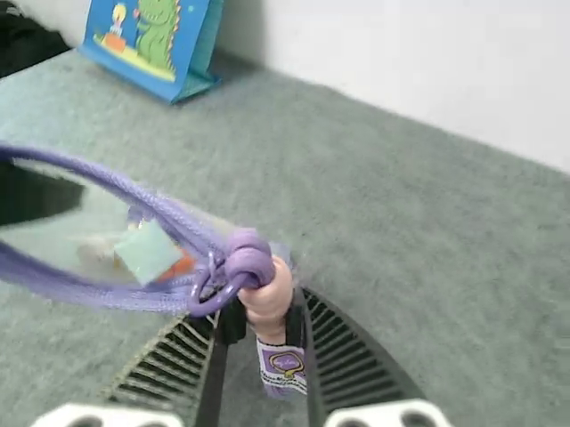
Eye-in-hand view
Between the surface at <347, 370> and the surface at <208, 204>, the one that comes first in depth is the surface at <347, 370>.
The camera's distance to the surface at <397, 292> comes out to 0.311m.
The camera's distance to the surface at <31, 46> is greater than its distance to the surface at <84, 327> by 0.548m.
